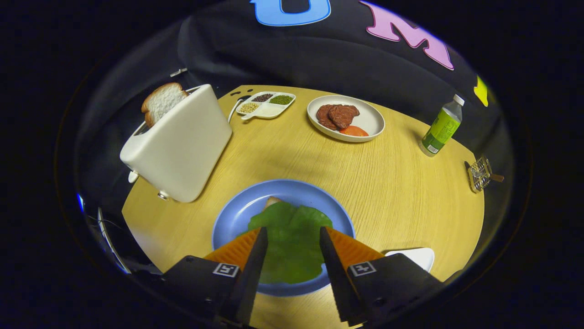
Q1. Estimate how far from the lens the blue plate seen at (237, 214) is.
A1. around 209 millimetres

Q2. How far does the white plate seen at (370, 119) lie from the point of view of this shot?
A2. around 362 millimetres

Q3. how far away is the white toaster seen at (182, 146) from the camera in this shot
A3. around 186 millimetres

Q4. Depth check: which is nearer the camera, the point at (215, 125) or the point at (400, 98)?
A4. the point at (215, 125)

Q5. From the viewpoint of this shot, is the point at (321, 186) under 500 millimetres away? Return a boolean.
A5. true

